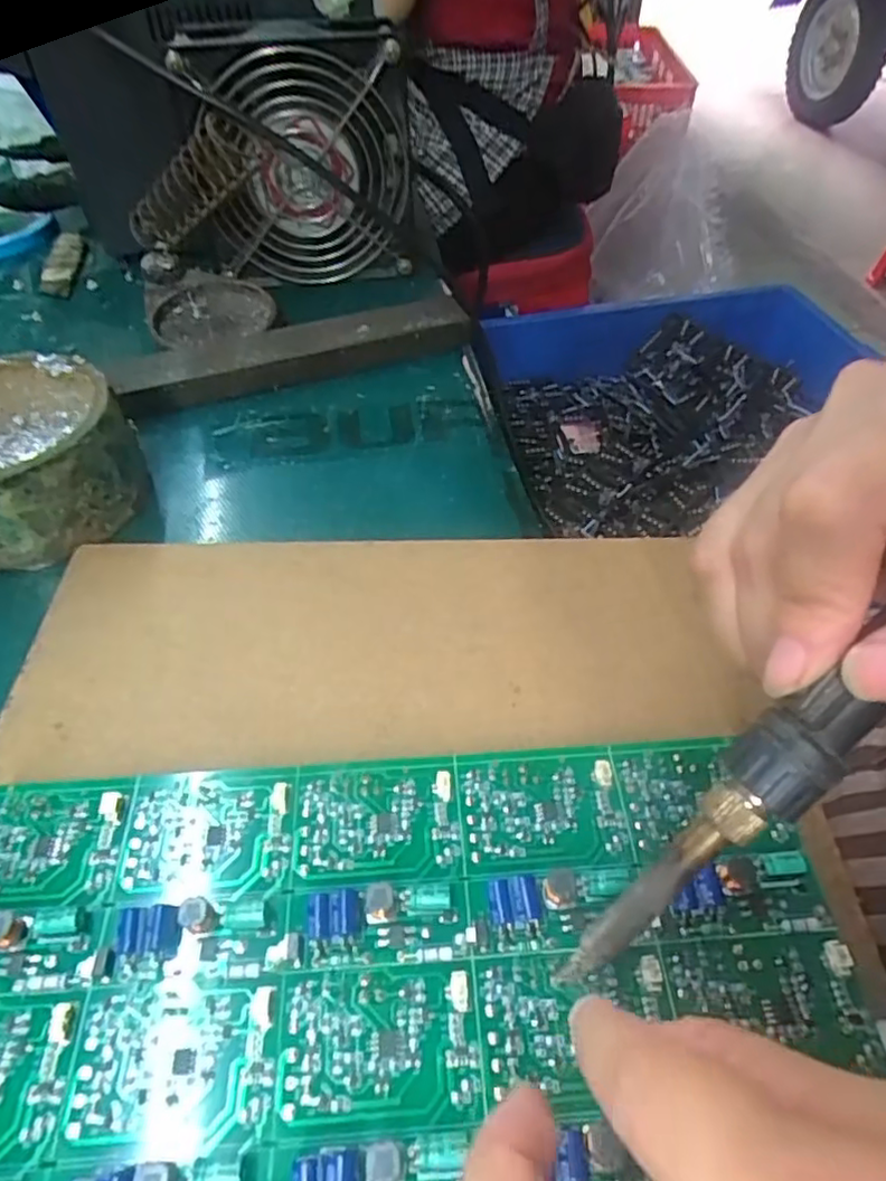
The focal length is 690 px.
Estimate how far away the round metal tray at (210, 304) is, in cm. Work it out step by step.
Opposite edges: (146, 315), (272, 296)
Real size: about 7.0 cm
Size in pixels = sqrt((272 - 146)^2 + (315 - 296)^2) = 127 px
Depth = focal length * real size / size in pixels = 690 * 7.0 / 127 = 38.0 cm
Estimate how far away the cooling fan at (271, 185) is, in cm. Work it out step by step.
Opposite edges: (132, 228), (430, 228)
Real size: about 15.7 cm
Size in pixels = 430 - 132 = 298 px
Depth = focal length * real size / size in pixels = 690 * 15.7 / 298 = 36.4 cm
